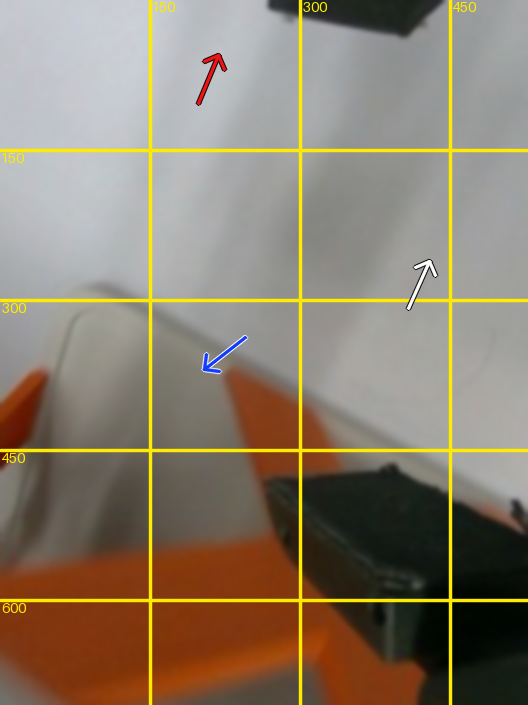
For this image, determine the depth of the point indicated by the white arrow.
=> Around 22.0 centimeters.
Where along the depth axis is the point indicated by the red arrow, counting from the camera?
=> Roughly 23.0 centimeters from the viewpoint.
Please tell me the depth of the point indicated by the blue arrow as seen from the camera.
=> That's 25.5 centimeters.
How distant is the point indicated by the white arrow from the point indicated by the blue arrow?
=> roughly 9.9 centimeters
